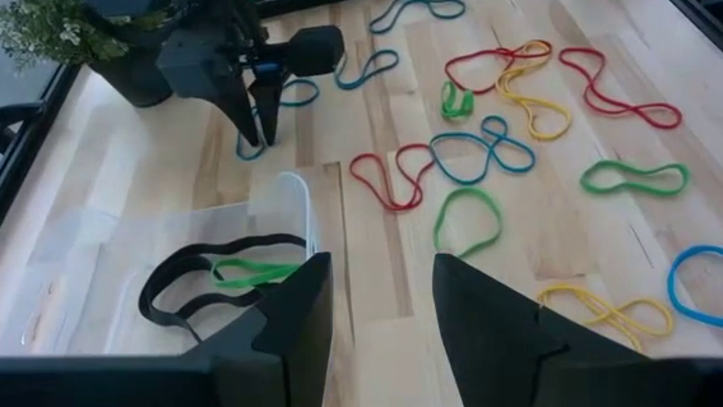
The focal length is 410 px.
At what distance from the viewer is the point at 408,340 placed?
0.934 ft

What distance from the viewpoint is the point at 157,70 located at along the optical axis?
1.489 ft

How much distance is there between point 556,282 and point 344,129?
23.0 centimetres

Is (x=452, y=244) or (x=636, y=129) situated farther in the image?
(x=636, y=129)

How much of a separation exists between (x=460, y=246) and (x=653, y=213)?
0.141m

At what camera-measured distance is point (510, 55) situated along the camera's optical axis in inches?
16.85

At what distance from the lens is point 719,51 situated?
1.263 ft

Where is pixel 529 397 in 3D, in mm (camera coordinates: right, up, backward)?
(25, -29, -63)

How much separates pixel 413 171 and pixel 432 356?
0.515 feet

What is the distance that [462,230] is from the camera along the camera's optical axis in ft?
1.067

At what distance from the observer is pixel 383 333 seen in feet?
0.952

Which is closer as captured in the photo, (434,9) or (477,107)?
(477,107)

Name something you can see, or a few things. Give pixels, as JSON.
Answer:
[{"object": "green band", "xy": [242, 269]}]

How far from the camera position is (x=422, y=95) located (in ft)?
1.370

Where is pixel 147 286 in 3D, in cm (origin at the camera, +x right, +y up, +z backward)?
(-16.7, -6.5, -31.5)

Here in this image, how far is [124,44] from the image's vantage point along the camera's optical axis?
362 millimetres

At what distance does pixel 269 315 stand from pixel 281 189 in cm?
31.5

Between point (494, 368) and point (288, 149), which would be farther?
point (288, 149)
